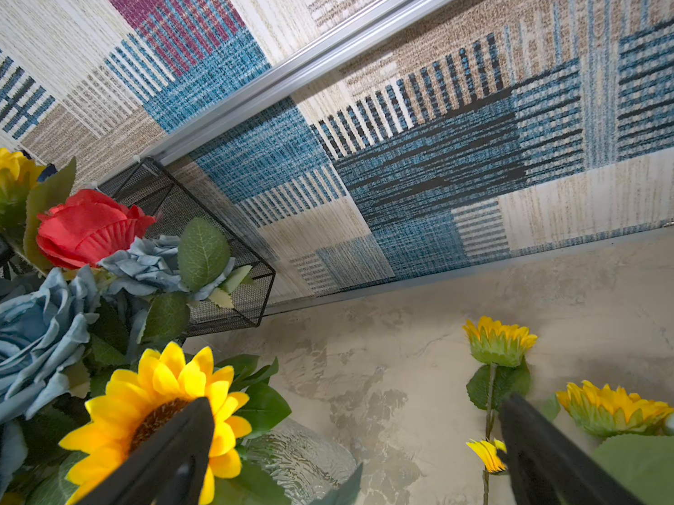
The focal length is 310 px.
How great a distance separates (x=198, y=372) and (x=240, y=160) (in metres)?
0.400

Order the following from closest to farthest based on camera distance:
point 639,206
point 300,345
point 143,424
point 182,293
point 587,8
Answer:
point 143,424, point 182,293, point 587,8, point 639,206, point 300,345

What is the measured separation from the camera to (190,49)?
0.398m

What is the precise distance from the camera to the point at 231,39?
1.248ft

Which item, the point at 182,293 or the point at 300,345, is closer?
the point at 182,293

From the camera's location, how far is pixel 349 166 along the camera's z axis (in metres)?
0.470

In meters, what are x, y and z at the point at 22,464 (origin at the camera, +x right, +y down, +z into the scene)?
(-0.175, 0.110, 0.187)

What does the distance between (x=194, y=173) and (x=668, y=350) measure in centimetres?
68.1

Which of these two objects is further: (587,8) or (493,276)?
(493,276)

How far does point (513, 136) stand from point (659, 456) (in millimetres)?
339

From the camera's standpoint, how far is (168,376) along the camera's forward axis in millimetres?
162

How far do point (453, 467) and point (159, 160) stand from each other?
565 mm

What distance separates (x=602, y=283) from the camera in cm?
38.7

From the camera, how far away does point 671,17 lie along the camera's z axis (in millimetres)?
278

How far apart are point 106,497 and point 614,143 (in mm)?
531

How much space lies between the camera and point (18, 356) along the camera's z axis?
0.182m

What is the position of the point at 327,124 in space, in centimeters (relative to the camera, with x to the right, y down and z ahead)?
(-1.2, -17.1, 43.4)

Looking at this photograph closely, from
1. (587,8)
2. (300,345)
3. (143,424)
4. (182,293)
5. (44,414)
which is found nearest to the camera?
(143,424)

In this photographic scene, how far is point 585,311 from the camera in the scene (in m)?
0.377

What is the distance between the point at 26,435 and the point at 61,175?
0.205 meters

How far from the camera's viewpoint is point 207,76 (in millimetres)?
419

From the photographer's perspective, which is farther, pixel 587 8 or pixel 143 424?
pixel 587 8

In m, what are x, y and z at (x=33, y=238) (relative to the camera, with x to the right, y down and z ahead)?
(-0.249, -0.011, 0.270)
